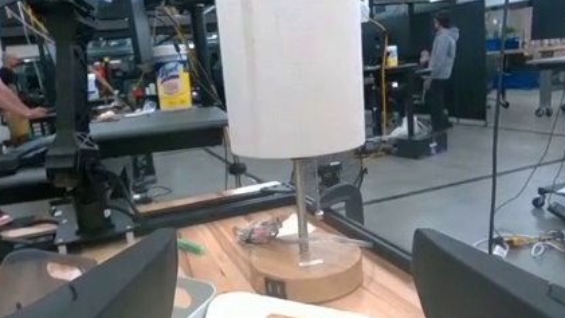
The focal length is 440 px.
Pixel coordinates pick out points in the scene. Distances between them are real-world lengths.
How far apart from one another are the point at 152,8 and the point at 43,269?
3.209 ft

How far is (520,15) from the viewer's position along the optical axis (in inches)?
186.96

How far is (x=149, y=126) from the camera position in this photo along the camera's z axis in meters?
1.07

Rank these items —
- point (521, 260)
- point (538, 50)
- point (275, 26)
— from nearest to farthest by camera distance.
1. point (275, 26)
2. point (521, 260)
3. point (538, 50)

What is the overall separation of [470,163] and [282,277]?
4437mm

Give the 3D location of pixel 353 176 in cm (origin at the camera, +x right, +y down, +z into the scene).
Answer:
(52.2, 13.3, 327.6)

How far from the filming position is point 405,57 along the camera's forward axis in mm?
5203

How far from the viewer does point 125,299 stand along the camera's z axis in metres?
0.07

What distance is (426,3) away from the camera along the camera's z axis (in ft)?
16.48

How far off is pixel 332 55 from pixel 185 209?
0.50 m

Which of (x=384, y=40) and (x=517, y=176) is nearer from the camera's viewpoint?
(x=517, y=176)

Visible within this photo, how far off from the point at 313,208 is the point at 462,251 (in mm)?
663

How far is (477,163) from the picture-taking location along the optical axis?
4.47 meters

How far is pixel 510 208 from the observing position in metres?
3.20

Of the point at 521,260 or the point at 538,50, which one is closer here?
the point at 521,260

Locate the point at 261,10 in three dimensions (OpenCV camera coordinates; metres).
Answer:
(-0.020, -0.136, 0.400)

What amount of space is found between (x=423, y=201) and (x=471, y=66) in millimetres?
1980

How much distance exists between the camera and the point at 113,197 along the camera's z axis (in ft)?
2.59

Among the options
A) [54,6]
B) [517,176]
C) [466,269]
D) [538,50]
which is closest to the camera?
[466,269]

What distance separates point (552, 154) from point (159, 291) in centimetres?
495.6

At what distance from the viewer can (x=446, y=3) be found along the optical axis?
16.655 ft

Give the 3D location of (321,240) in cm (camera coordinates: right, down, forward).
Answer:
(5.0, 10.8, 57.1)

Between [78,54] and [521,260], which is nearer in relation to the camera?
[78,54]
